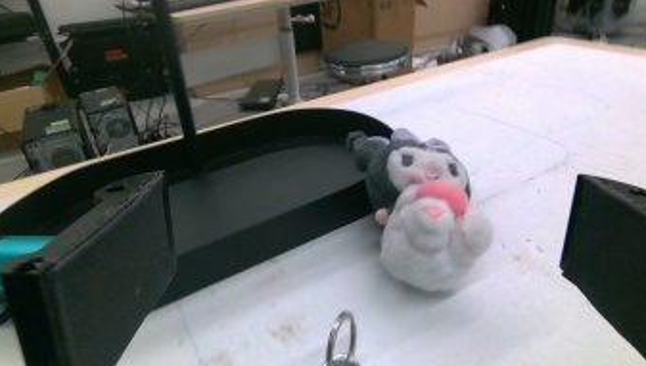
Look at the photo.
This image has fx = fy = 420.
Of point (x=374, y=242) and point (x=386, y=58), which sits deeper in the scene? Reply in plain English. Looking at point (x=374, y=242) and point (x=386, y=58), the one further back is point (x=386, y=58).
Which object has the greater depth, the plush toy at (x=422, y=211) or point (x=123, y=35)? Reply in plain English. Measured from the camera, the farther of the plush toy at (x=422, y=211) and point (x=123, y=35) is point (x=123, y=35).
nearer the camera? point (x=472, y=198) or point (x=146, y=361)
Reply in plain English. Of point (x=472, y=198) and point (x=146, y=361), nearest the camera position is point (x=146, y=361).
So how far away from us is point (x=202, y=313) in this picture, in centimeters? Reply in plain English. Judging by eye, point (x=202, y=313) is 23.1 cm from the camera.
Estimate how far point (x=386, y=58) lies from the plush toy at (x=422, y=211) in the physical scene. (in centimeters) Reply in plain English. In the real scene, the plush toy at (x=422, y=211) and point (x=386, y=58) are separated by 125.2 cm, point to point.
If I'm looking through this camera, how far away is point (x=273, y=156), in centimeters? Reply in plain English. The camera sees point (x=273, y=156) at a depth of 38.3 cm.
